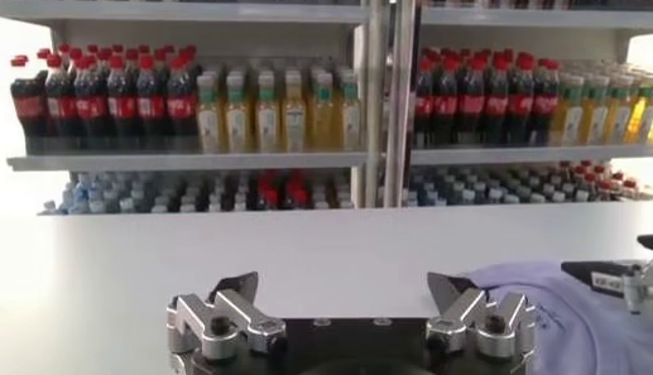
For the spot at (652, 105) versus the spot at (116, 118), closer to the camera is the spot at (116, 118).
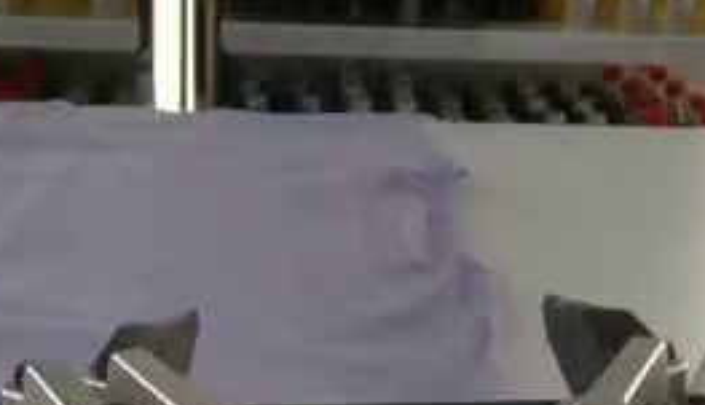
For the spot at (486, 376) versus the spot at (462, 36), closer to the camera is the spot at (486, 376).
